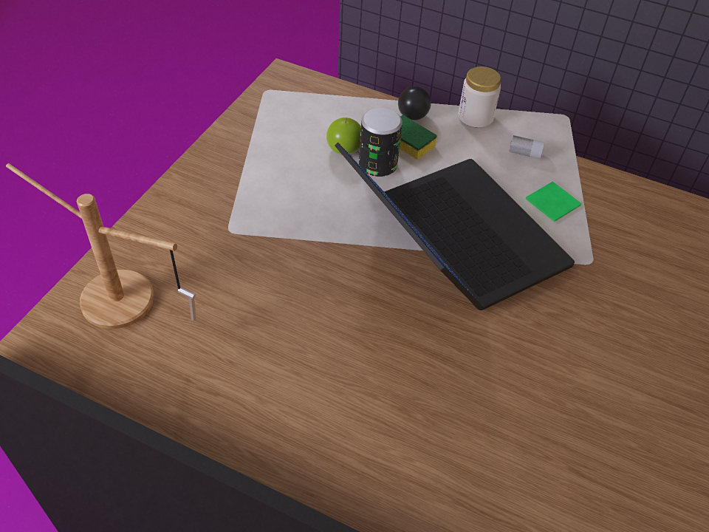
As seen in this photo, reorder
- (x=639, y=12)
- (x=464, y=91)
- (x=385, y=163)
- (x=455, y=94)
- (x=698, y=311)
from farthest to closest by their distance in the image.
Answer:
1. (x=455, y=94)
2. (x=639, y=12)
3. (x=464, y=91)
4. (x=385, y=163)
5. (x=698, y=311)

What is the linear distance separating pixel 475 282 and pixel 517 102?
30.90 inches

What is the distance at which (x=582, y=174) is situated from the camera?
1441mm

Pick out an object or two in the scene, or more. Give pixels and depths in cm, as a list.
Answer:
- laptop [473, 231]: 131.2 cm
- can [379, 142]: 134.2 cm

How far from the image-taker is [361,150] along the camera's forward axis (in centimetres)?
138.6

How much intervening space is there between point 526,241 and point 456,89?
0.73 m

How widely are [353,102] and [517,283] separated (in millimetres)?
555

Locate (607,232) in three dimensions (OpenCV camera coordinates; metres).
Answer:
(0.453, -0.060, 1.344)

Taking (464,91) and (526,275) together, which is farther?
(464,91)

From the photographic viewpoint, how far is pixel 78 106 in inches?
102.43

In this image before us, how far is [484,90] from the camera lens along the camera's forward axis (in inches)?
56.95

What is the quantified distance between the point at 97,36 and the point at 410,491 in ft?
8.05

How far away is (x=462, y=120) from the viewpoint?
1.52 meters

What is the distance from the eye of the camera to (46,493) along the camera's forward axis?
1.34 m

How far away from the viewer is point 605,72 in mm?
1703

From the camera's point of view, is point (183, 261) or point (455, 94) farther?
point (455, 94)

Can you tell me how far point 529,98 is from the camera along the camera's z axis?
1.84 m

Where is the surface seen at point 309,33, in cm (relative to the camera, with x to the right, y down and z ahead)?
(-17.6, -91.5, 295.6)
